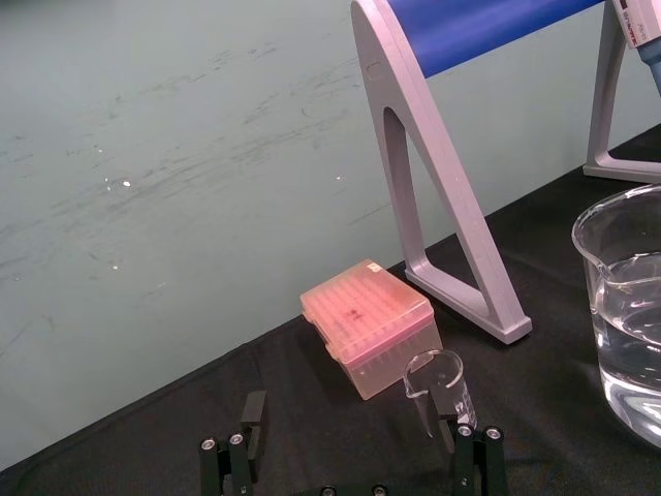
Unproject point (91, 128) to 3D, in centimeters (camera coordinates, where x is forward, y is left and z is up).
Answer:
(54.5, 32.6, 16.1)

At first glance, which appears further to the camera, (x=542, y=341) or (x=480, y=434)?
(x=542, y=341)

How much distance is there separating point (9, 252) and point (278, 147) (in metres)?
0.405

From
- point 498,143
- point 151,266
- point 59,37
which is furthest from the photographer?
point 498,143

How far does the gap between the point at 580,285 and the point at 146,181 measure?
0.551 meters

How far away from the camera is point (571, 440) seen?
0.215 meters

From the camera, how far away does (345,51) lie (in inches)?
24.64

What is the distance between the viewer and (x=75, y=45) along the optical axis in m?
0.512

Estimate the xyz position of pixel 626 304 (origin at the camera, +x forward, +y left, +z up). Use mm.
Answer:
(174, -125, -24)

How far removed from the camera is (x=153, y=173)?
0.588 metres

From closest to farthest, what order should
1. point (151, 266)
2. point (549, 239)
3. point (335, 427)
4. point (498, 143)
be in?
point (335, 427) < point (549, 239) < point (151, 266) < point (498, 143)

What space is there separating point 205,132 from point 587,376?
54.5cm

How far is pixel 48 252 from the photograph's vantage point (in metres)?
0.579

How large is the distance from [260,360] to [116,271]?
0.355m

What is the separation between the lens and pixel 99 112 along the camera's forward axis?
543 millimetres

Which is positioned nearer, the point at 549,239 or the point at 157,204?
the point at 549,239

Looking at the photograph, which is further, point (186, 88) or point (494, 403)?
point (186, 88)

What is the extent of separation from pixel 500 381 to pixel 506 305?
0.166ft

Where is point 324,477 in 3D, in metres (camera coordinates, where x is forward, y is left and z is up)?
(0.254, 0.006, -0.144)

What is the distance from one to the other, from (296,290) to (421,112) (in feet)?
1.655

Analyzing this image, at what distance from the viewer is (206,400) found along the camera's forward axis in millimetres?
364

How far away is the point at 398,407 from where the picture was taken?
0.280 m

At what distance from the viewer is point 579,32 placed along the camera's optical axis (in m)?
0.734
